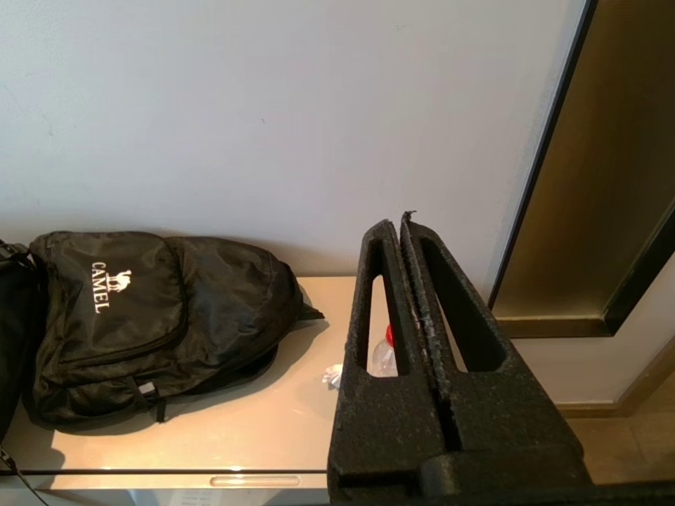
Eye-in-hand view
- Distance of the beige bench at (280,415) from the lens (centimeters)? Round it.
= 63
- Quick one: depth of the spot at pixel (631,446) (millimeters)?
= 1290
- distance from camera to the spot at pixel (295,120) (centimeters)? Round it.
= 59
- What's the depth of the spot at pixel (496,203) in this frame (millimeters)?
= 685
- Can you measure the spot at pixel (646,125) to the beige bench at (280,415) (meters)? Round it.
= 0.64
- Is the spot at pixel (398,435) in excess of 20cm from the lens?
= Nope
